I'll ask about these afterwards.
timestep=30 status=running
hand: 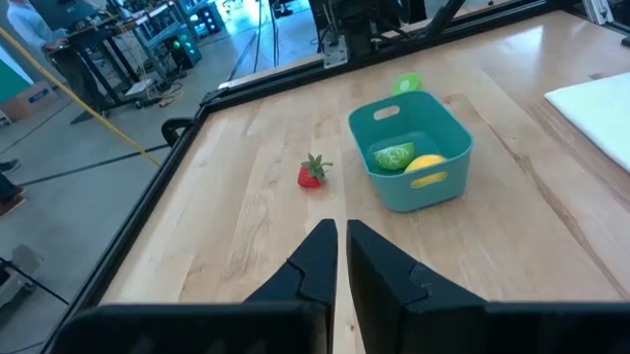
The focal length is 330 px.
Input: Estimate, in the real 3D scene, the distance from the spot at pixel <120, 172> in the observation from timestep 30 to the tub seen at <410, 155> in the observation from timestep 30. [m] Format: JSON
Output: {"estimate_m": 2.82}
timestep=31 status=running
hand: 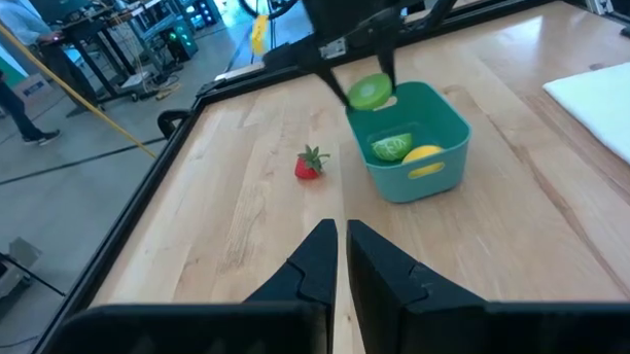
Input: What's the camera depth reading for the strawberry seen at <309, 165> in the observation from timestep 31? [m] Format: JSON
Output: {"estimate_m": 0.41}
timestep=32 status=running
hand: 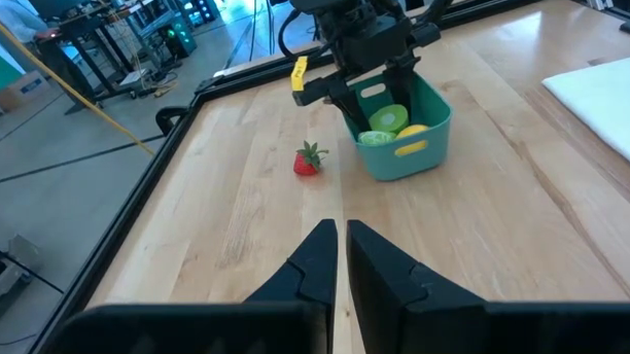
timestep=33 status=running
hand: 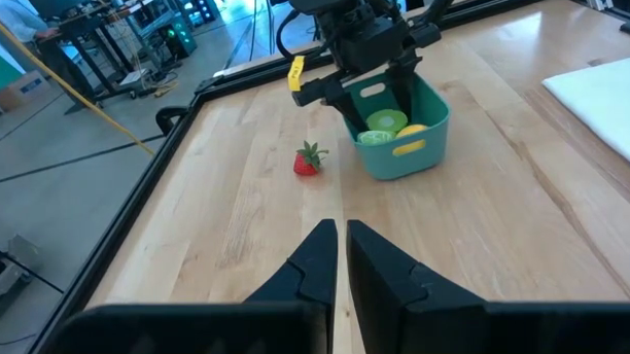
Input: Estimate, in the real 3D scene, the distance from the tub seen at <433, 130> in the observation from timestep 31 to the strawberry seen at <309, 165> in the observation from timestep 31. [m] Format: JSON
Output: {"estimate_m": 0.15}
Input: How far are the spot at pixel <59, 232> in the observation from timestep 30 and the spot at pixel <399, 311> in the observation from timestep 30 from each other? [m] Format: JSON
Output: {"estimate_m": 2.77}
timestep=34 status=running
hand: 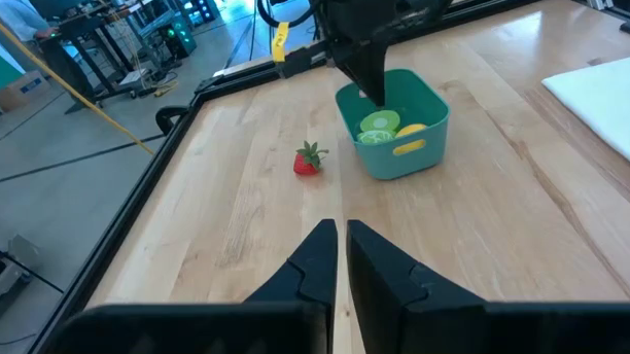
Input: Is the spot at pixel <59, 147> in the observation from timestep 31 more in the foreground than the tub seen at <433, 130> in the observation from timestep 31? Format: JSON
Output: {"estimate": false}
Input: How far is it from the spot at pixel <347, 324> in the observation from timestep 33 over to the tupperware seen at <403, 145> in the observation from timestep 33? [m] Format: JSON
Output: {"estimate_m": 0.17}
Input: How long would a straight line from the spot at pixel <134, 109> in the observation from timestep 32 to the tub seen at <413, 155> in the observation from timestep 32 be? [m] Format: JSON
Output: {"estimate_m": 3.78}
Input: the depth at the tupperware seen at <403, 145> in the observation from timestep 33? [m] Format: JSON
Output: {"estimate_m": 0.33}
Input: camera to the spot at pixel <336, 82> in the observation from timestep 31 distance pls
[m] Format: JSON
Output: {"estimate_m": 0.35}
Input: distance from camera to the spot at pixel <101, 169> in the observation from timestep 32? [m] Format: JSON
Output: {"estimate_m": 2.62}
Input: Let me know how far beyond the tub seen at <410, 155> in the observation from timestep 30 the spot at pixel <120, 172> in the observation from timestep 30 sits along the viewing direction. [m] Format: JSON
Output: {"estimate_m": 2.27}
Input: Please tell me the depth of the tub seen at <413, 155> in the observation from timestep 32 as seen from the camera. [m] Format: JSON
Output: {"estimate_m": 0.34}
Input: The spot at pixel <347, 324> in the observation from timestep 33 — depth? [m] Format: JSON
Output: {"estimate_m": 0.26}
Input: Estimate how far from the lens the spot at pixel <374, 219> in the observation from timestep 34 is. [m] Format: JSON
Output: {"estimate_m": 0.33}
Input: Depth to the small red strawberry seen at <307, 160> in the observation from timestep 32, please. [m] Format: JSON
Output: {"estimate_m": 0.41}
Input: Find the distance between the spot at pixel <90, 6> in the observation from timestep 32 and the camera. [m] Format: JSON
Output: {"estimate_m": 3.40}
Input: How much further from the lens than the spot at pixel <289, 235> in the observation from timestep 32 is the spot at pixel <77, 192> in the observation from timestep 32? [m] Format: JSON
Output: {"estimate_m": 2.07}
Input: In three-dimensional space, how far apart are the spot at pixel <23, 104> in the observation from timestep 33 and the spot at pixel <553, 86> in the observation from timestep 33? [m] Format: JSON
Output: {"estimate_m": 6.42}
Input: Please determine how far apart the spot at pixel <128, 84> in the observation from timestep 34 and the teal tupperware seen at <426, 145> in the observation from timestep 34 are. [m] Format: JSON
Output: {"estimate_m": 4.06}
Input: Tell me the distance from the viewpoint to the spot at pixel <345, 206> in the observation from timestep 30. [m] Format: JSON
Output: {"estimate_m": 0.38}
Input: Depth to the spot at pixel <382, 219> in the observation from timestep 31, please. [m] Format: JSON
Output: {"estimate_m": 0.33}
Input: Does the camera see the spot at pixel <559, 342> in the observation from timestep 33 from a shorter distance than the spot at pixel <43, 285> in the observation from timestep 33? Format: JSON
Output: {"estimate": true}
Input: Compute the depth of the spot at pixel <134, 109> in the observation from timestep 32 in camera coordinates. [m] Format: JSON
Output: {"estimate_m": 3.48}
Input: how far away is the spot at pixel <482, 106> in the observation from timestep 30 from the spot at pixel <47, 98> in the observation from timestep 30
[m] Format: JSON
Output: {"estimate_m": 6.28}
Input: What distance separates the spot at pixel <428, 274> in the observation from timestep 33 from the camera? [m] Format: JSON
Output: {"estimate_m": 0.07}
